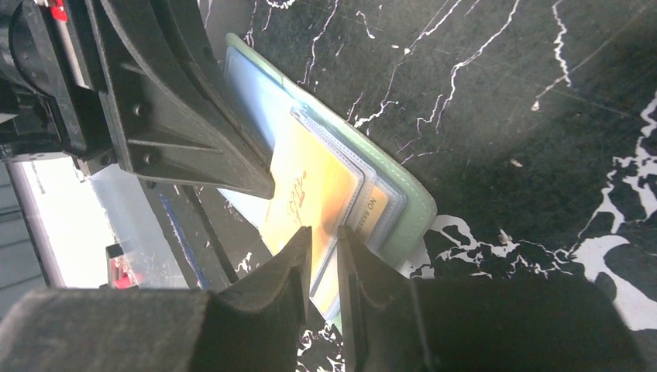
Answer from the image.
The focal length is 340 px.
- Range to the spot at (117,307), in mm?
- Looks like 32 mm.
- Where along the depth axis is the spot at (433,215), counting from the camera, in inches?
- It's roughly 5 in from the lens.
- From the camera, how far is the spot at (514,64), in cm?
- The spot at (514,64) sits about 10 cm away.
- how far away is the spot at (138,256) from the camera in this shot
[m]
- Approximately 0.63 m.
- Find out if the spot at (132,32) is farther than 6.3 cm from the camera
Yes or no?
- Yes.
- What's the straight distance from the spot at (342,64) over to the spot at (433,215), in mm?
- About 74 mm apart.
